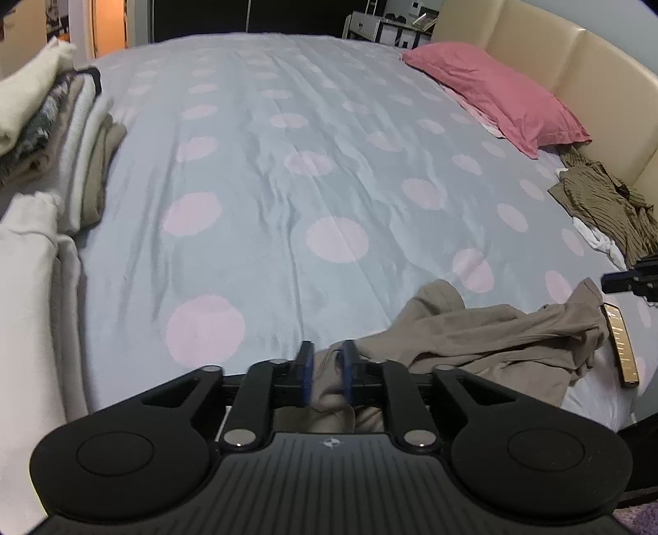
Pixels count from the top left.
Operator: How much deeper does the pink pillow located at (498, 95) sit in the image than the bed located at (288, 165) (mm)?
Robot: 322
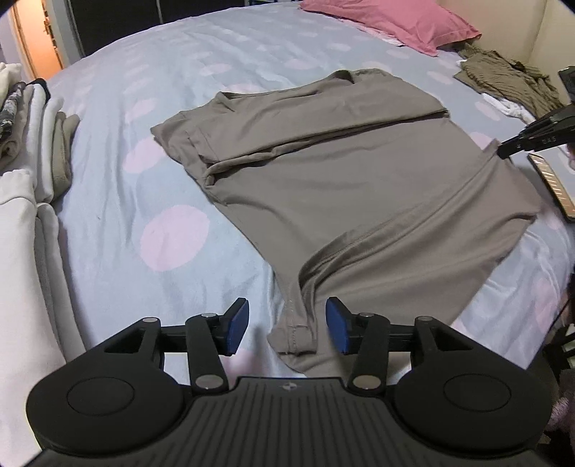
Operator: How much deeper does the spot at (153, 112) sit in the image than the spot at (281, 334) (mm)?
Robot: 186
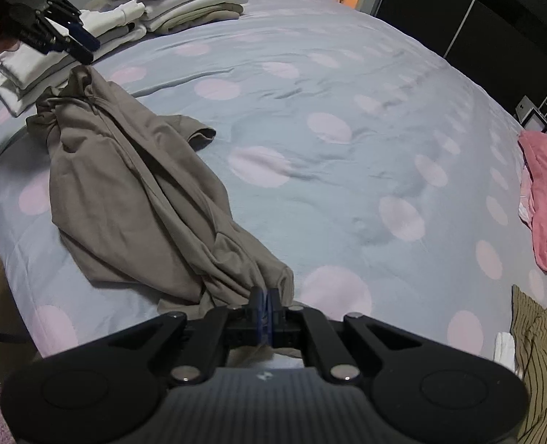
Operator: How much deeper does the polka-dot bed cover located at (343, 160) sit in the image than the taupe garment located at (132, 188) (mm)?
Robot: 140
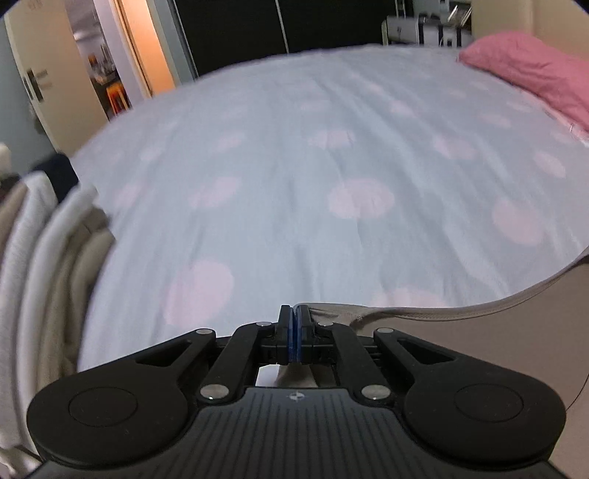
Operator: How much deeper does the spot at (484, 75) sit in the image than the beige garment located at (515, 332) (mm)?
Robot: 449
